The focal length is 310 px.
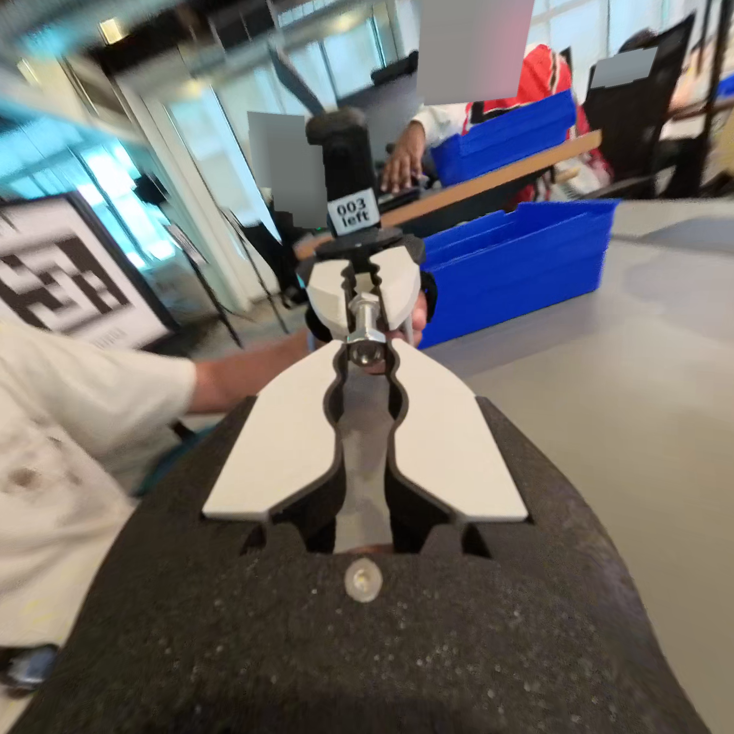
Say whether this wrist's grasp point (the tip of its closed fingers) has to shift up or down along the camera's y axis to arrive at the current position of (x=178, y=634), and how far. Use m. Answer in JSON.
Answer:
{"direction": "down", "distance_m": 0.047}

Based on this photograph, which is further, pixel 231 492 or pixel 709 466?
pixel 709 466

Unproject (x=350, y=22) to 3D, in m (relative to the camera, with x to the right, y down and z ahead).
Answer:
(-0.195, -4.141, 3.705)

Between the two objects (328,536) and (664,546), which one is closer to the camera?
(664,546)

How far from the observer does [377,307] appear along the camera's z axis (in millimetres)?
158

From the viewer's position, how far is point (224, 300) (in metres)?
4.799

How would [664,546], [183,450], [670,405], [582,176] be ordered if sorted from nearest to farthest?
1. [664,546]
2. [670,405]
3. [183,450]
4. [582,176]

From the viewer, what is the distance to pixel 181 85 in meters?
3.778

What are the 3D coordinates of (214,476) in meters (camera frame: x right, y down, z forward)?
(-0.035, 0.025, 0.070)

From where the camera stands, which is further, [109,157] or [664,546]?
[109,157]

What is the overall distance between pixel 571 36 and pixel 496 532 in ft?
20.817

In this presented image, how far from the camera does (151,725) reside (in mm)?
36

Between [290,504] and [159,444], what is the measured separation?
1.998 feet

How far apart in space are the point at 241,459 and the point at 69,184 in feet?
18.331

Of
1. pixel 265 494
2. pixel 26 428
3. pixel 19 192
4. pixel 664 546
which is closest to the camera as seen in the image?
pixel 265 494

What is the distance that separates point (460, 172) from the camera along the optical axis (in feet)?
2.579

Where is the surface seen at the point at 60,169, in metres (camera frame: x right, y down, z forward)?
(-3.604, -2.321, 3.627)

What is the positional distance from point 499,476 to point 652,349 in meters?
0.315

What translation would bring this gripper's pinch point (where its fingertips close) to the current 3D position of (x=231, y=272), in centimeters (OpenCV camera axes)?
(-212.8, -148.6, 470.5)

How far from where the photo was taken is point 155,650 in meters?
0.042

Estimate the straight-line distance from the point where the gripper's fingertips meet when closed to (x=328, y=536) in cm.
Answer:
16.1

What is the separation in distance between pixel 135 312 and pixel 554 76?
1421mm

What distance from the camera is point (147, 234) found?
13.937 feet

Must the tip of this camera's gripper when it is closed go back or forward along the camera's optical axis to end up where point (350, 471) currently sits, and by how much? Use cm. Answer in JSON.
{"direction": "forward", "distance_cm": 13.2}

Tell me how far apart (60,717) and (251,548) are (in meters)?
0.028

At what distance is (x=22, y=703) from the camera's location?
0.224 m

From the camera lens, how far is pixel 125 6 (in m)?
2.320
